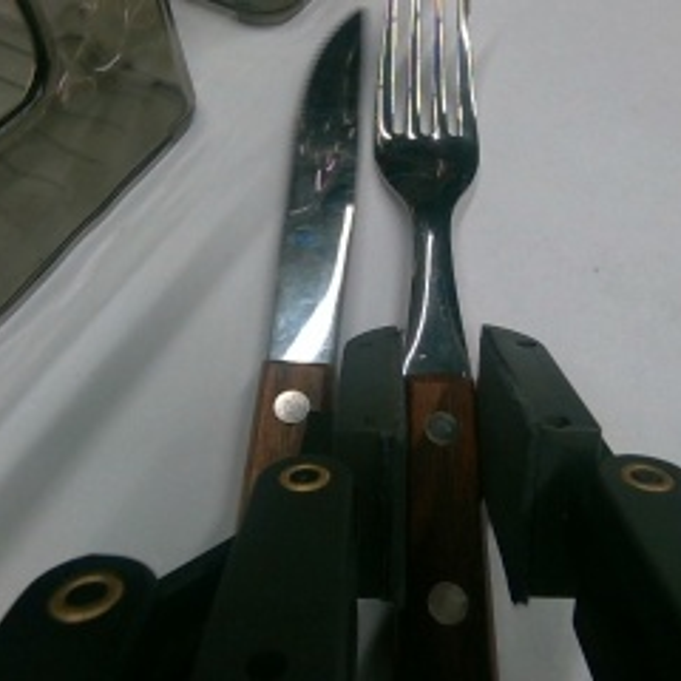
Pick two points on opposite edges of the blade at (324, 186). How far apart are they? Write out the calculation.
Physical size ≈ 1.3 cm
Endpoints: (293, 182), (352, 191)
Size in pixels = √((352 − 293)² + (191 − 182)²) = 60 px
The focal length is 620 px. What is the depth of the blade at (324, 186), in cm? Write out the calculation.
Depth = focal length × physical size / size in pixels = 620 × 1.3 / 60 = 13.4 cm
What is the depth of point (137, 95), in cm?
12.7
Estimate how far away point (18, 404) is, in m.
0.114
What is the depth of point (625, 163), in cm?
14.6
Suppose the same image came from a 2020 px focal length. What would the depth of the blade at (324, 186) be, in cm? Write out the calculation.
Depth = focal length × physical size / size in pixels = 2020 × 1.3 / 60 = 43.8 cm
